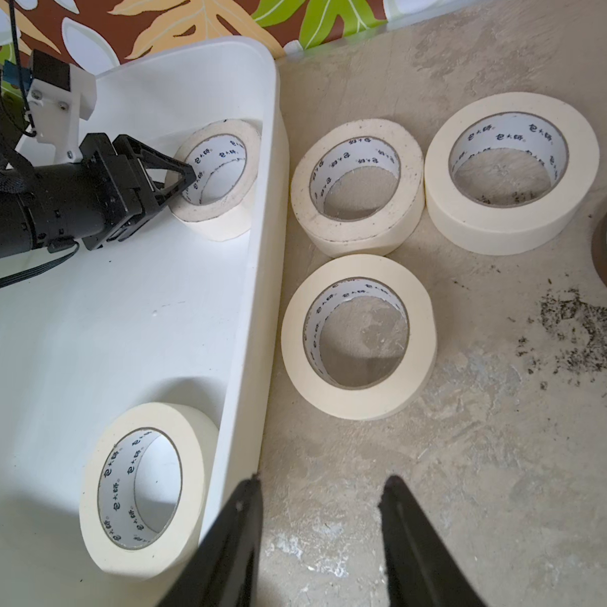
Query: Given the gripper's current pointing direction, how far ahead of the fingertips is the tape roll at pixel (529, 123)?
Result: 23.8 cm.
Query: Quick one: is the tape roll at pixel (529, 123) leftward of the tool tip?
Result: No.
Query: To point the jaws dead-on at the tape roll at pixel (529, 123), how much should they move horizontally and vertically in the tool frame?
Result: Right 16.5 cm; up 8.6 cm.
